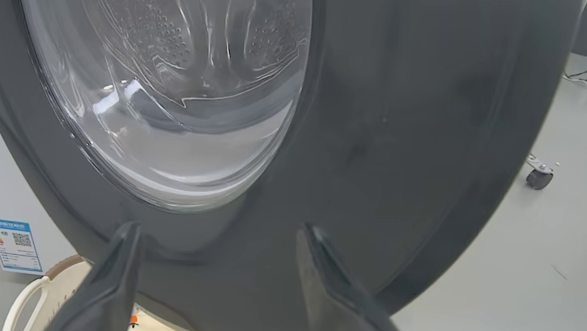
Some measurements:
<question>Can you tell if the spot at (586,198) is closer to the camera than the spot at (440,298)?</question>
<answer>No.</answer>
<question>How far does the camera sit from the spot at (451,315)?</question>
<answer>28.3 inches.</answer>
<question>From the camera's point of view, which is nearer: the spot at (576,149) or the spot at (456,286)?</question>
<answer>The spot at (456,286).</answer>
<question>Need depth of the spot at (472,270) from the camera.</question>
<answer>32.5 inches.</answer>
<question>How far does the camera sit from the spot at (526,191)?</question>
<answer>44.5 inches.</answer>
